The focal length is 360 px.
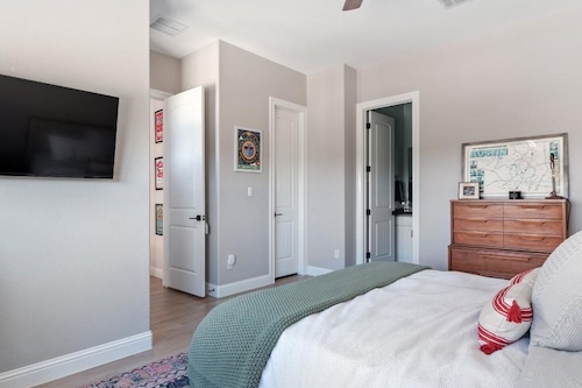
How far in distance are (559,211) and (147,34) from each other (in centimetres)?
350

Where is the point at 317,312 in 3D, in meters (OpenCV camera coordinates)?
(0.11, 0.52, 1.59)

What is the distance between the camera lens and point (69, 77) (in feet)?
7.13

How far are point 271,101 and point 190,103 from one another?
3.39 ft

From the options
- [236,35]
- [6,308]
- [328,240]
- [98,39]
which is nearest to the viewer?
[6,308]

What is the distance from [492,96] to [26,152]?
13.1 ft

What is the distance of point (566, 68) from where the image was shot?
11.0 feet

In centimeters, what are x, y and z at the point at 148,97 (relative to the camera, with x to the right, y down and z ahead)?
(-103, -70, 256)

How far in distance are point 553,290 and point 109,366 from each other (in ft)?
7.96

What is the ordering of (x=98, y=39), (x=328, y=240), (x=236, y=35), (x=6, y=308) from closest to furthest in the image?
(x=6, y=308) → (x=98, y=39) → (x=236, y=35) → (x=328, y=240)

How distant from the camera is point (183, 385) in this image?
207cm

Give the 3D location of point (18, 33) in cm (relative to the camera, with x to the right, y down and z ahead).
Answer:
(-156, -92, 198)

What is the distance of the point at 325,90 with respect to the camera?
15.5 feet

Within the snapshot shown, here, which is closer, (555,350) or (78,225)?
(555,350)

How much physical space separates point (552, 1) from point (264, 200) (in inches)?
130

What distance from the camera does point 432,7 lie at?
3.27 meters

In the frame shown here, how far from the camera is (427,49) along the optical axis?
162 inches

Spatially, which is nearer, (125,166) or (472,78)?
(125,166)

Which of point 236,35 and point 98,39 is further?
point 236,35

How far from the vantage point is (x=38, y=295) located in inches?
81.1

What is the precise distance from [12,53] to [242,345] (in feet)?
6.67

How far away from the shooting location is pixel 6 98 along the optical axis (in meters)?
1.86

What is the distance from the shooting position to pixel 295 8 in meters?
3.22
